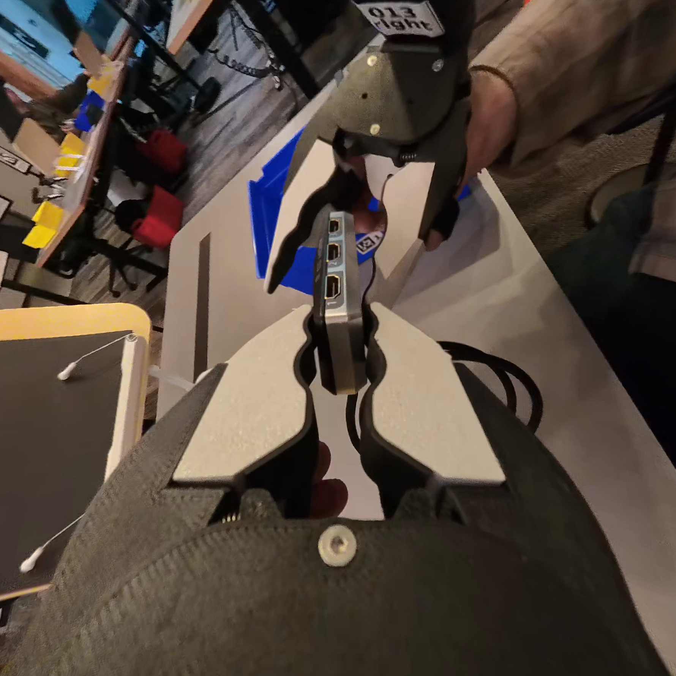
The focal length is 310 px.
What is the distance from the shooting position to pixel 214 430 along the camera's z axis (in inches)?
2.87

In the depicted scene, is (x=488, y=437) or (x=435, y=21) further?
(x=435, y=21)

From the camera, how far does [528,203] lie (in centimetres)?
102.1

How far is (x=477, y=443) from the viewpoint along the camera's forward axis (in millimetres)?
69

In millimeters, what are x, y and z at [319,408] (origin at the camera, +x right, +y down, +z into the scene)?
(-26, 98, 427)

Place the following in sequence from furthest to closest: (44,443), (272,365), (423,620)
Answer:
(44,443), (272,365), (423,620)

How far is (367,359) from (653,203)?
38.7 centimetres

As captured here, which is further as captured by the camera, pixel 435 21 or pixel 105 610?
pixel 435 21

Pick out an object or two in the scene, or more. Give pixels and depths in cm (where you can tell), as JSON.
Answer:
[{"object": "table", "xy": [520, 386], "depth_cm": 29.3}, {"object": "blue bin", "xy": [267, 221]}, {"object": "HDMI switch", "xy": [337, 280], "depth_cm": 11.8}]

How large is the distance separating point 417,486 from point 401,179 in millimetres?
157

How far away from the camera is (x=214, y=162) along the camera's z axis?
8.793 feet

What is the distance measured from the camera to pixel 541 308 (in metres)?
0.299

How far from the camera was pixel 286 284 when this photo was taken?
444mm

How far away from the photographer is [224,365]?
92 mm

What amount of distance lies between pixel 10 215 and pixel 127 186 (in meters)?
1.018

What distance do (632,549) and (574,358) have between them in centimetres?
14.5

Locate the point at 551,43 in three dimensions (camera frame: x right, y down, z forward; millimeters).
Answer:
(136, -187, 191)

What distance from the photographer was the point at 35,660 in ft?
0.138
